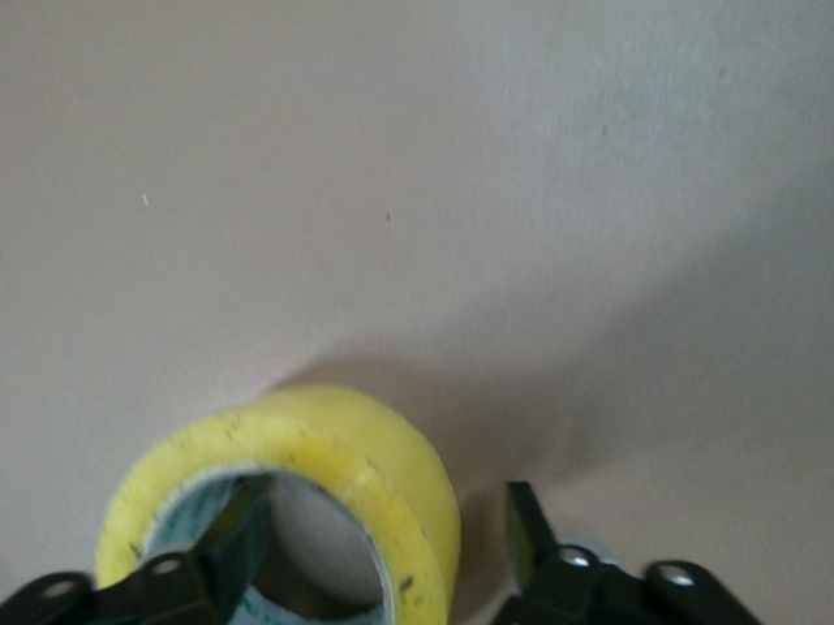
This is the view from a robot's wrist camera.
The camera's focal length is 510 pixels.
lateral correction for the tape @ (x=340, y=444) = left: 11 mm
